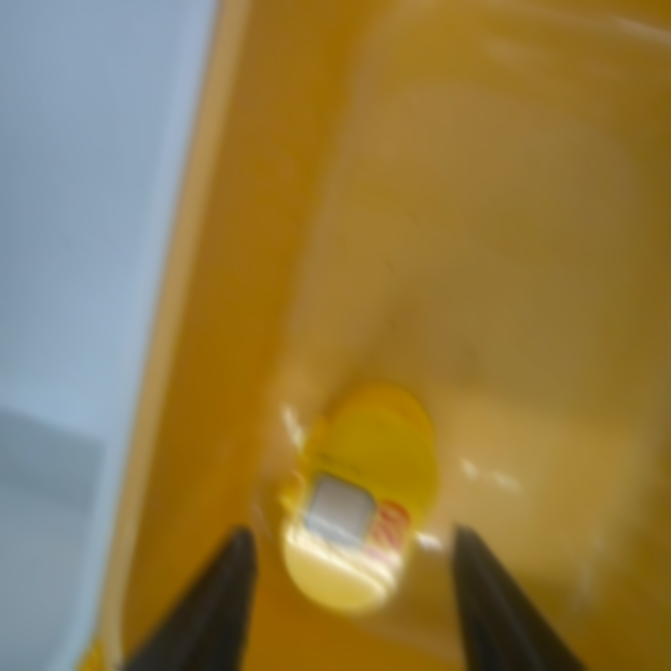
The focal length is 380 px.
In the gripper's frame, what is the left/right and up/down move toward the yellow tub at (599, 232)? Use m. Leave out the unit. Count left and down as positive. [-0.086, -0.059]
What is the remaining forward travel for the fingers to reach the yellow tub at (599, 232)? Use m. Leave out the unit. 0.068
